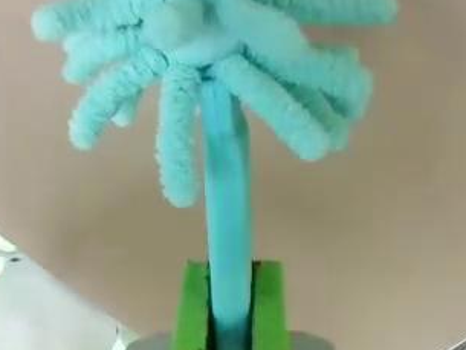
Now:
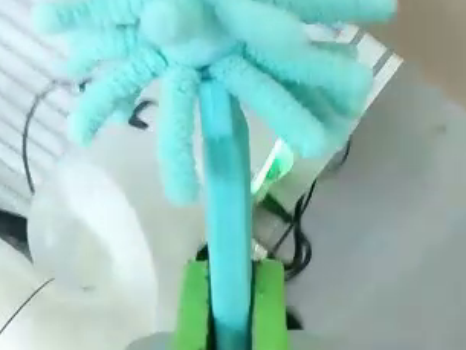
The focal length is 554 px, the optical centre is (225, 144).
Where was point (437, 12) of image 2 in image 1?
out of view
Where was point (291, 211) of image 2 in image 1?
out of view
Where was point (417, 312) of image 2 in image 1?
out of view
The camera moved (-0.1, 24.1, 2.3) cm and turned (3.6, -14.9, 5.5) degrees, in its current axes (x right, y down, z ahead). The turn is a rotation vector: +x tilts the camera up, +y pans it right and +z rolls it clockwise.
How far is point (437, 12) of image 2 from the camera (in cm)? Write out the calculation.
Same point in image 1: out of view, so can't triangulate
Depth by eye: about 30.8 cm
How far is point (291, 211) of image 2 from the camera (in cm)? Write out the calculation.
Same point in image 1: out of view, so can't triangulate
Depth by eye: about 52.9 cm
